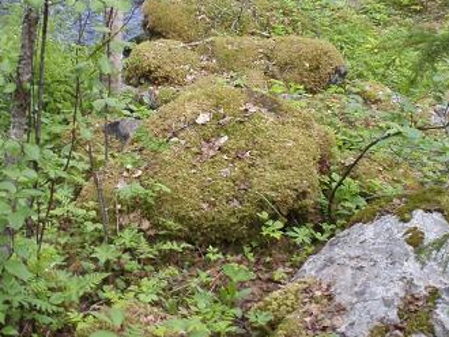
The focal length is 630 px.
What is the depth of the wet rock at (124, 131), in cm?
616.0
